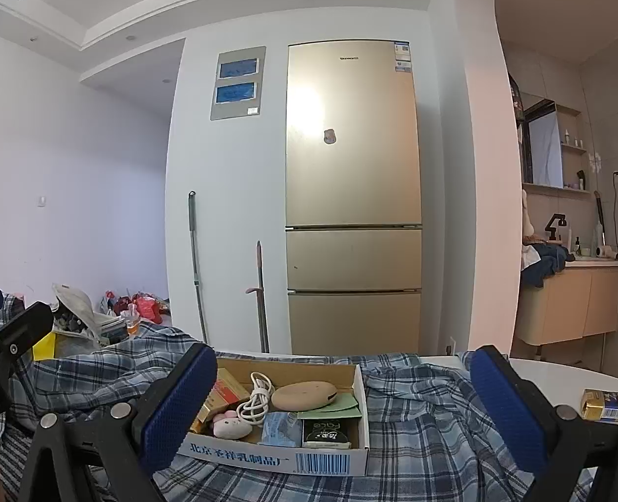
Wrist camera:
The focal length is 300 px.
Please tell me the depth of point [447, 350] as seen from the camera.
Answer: Approx. 143 centimetres
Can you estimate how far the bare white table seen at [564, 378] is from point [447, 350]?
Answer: Approx. 120 centimetres
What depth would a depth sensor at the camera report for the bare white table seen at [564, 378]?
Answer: Approx. 32 centimetres
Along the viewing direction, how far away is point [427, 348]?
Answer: Approx. 163 centimetres
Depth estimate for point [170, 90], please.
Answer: Approx. 263 centimetres
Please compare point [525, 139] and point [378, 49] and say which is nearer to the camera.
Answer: Point [378, 49]
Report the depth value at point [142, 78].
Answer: Approx. 224 centimetres
